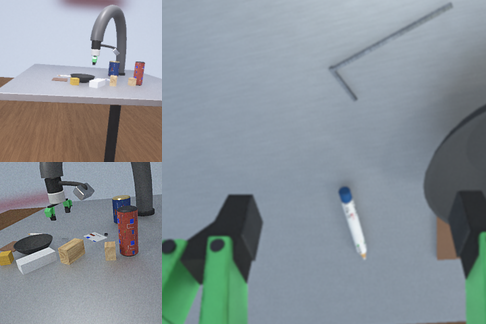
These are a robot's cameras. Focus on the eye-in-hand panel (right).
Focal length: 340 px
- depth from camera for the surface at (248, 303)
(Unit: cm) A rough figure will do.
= 48
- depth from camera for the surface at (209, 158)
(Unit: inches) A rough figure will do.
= 10
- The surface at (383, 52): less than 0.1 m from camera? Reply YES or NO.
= NO
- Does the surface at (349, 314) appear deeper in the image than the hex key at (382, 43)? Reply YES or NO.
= YES
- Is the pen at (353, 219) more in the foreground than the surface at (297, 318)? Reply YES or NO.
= YES
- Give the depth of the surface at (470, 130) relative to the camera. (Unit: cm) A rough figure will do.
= 21
